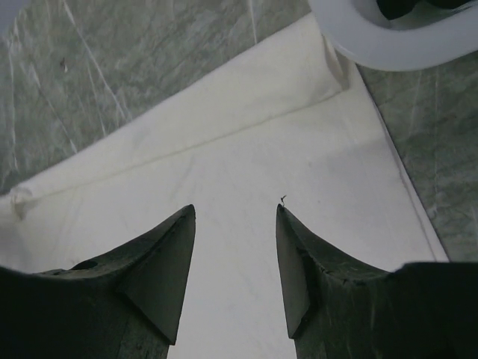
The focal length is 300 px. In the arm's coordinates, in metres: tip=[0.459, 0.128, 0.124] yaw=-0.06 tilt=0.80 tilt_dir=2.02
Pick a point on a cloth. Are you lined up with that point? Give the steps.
Cloth: pixel (267, 129)
Spot straight below the gripper: (298, 178)
Error right in the picture ~ -0.027 m
Error up in the picture ~ 0.039 m
Picture right, in the arm's axes = (cos(yaw), sin(yaw)) = (cos(-0.06), sin(-0.06)) = (0.998, -0.060)
Picture up, in the arm's axes = (-sin(yaw), cos(yaw)) = (0.060, 0.998)
Move = error right * picture right + error up * picture up = -0.027 * (0.998, -0.060) + 0.039 * (0.060, 0.998) = (-0.025, 0.041) m
Goal = tip + move = (0.459, 0.128) + (-0.025, 0.041) = (0.434, 0.169) m
Length of the move = sqrt((-0.025)**2 + 0.041**2) = 0.048 m
Lined up (within 0.02 m)? 0.048 >= 0.02, so no
